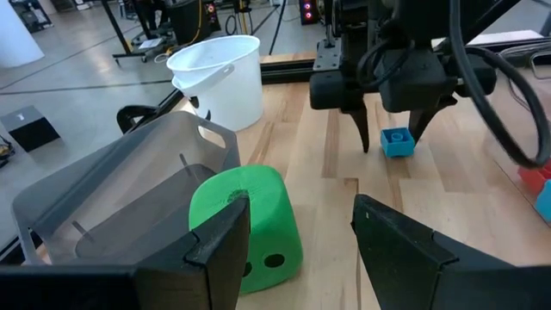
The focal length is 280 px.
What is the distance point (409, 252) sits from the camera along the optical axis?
6.9cm

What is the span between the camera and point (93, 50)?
4.542 metres

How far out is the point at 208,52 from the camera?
476mm

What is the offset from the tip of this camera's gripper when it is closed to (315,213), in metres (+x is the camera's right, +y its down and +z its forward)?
(0.029, 0.038, 0.182)

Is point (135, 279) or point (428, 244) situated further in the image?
point (428, 244)

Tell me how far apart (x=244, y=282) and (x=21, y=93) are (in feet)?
15.988

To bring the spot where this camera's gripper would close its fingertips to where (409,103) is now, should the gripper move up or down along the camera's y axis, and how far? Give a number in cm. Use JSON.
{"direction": "up", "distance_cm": 6.7}

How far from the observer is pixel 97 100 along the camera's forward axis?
3.000 m

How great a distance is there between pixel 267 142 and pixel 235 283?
334mm

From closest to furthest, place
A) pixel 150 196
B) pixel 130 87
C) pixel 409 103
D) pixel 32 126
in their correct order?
1. pixel 409 103
2. pixel 150 196
3. pixel 32 126
4. pixel 130 87

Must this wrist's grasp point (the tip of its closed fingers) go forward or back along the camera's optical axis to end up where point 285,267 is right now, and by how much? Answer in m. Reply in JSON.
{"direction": "forward", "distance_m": 0.114}

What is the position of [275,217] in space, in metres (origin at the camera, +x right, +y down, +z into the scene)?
(-0.002, 0.042, 0.198)

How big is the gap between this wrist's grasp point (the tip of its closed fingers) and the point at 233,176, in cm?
13.5

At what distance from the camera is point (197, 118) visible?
13.18 inches

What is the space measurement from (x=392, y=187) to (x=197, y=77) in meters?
0.283

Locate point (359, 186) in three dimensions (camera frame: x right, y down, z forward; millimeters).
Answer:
(91, 32, 312)

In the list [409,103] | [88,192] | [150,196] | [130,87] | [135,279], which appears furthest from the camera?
[130,87]

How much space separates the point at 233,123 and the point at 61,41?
6.774 m

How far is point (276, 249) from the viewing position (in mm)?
207

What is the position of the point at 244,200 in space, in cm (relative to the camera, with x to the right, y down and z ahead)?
(-1.2, 1.5, 10.0)

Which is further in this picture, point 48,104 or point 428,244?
point 48,104

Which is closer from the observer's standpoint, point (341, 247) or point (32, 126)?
point (341, 247)

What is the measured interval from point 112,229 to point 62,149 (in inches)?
100.03

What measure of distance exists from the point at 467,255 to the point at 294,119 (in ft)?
1.307

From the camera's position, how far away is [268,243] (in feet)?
0.660

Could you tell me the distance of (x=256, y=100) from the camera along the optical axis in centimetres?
44.4

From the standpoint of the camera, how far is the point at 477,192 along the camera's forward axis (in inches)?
10.97
